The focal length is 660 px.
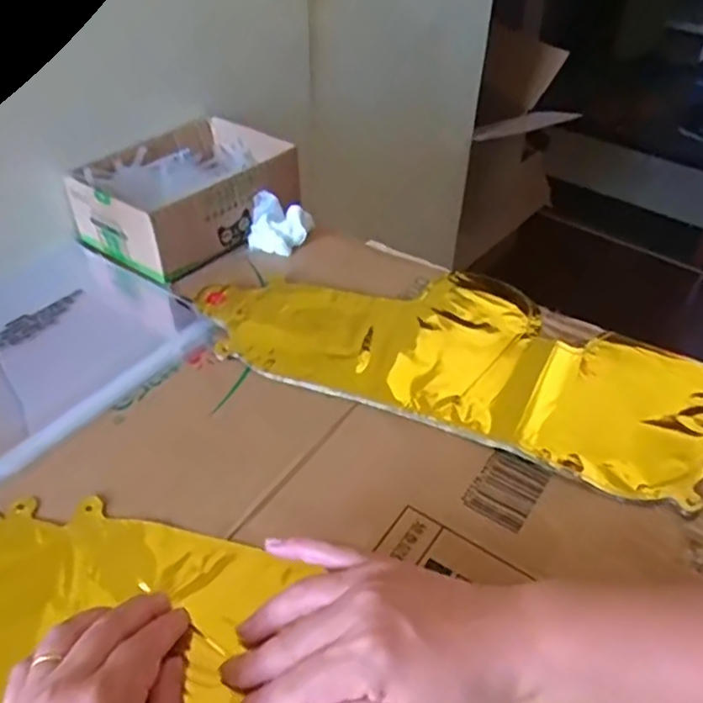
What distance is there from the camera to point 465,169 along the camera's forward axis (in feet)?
4.483

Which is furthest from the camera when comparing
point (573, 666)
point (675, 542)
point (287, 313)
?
point (287, 313)

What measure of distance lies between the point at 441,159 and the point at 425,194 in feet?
0.319

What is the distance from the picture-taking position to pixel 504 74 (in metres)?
1.518

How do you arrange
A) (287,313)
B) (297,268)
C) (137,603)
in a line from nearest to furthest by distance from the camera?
(137,603)
(287,313)
(297,268)

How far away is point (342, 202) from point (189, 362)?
1.123 m

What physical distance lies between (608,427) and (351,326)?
20.7 cm

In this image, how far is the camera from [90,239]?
2.061ft

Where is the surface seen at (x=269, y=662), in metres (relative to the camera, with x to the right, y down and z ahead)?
(-0.040, 0.151, 0.322)

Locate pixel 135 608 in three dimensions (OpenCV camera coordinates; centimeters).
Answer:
(-11.1, 13.3, 34.2)

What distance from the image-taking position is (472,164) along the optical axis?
53.99 inches

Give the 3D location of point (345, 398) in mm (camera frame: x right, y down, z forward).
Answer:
(-5, 34, 484)

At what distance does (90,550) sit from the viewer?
38.9cm

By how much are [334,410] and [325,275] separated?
0.173 meters

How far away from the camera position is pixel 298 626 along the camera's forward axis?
321 mm

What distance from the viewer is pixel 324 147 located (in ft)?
4.934

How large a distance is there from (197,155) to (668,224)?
1.942 m

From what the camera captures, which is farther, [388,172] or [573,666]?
[388,172]

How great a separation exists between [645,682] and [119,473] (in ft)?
1.067

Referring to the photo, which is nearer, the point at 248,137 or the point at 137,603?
the point at 137,603

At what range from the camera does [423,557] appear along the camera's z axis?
392 millimetres

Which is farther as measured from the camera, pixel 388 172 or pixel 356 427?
pixel 388 172

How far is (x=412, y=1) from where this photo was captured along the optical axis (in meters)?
1.173
